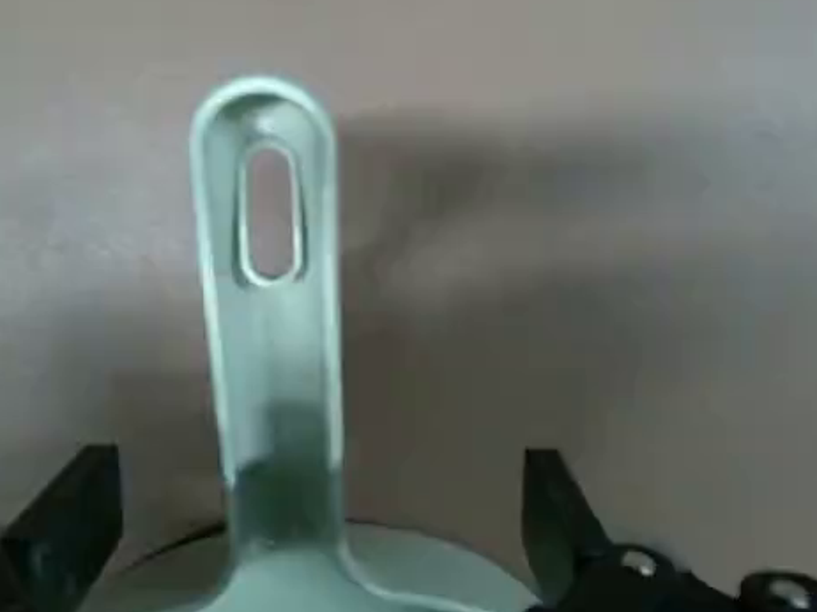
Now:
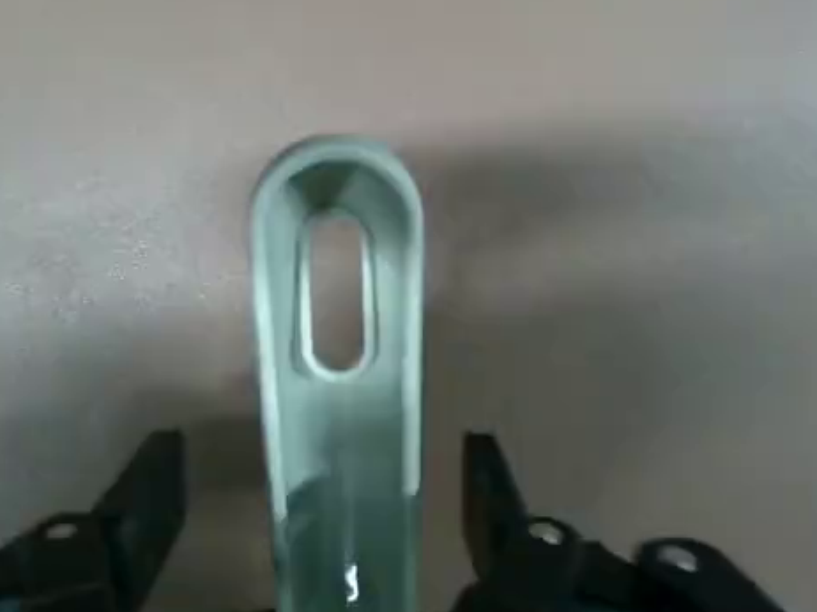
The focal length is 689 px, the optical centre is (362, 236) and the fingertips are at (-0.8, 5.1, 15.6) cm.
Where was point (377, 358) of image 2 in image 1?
[306, 270]
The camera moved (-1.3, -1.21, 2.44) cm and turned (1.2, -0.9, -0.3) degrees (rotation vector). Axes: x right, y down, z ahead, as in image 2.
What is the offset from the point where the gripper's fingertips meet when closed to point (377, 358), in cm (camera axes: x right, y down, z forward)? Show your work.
Same point in image 1: (306, 270)
Lens distortion: small
Without the rotation = (306, 270) rotated by (-1.2, 0.9, 0.3) degrees = (317, 284)
Shift in y = 284 - 358 = -74 px
Pixels from centre = 284 - 236 = 48 px
Depth = (focal length · move down - pixels from centre · move ahead) / shift = (689 · (-1.21) - 48 · 2.44) / (-74) = (-833.69 - 117.12) / (-74) = -950.81 / (-74) = 12.8 cm
Right of the camera = (x - centre x) · depth / focal length = (377 - 362) · 12.8 / 689 = 0.3 cm
Down from the camera = (y - centre y) · depth / focal length = (358 - 236) · 12.8 / 689 = 2.3 cm
From the fingertips = (right, down, depth) - fingertips = (0.3, 2.3, 12.8) - (-0.8, 5.1, 15.6) = (1.1, -2.8, -2.8) cm
Between the fingers? no
